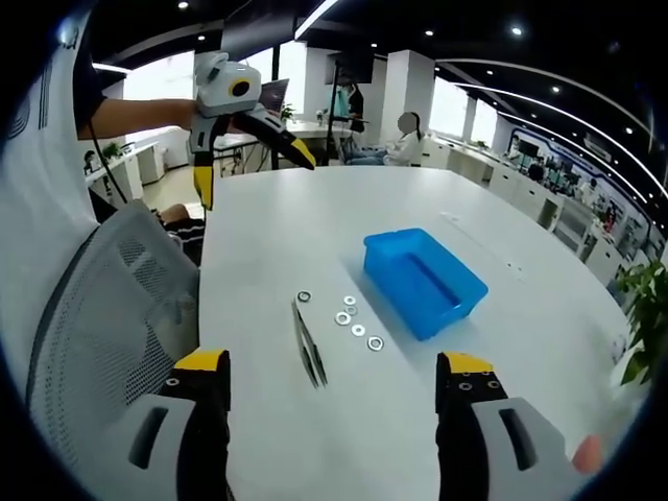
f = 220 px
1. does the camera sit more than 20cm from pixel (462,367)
No.
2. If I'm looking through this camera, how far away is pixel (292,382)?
Roughly 19.7cm.
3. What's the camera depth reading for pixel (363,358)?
Roughly 22.7cm.
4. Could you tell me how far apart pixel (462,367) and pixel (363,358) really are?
Roughly 15.6cm.
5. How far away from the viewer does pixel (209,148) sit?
Roughly 19.6cm.
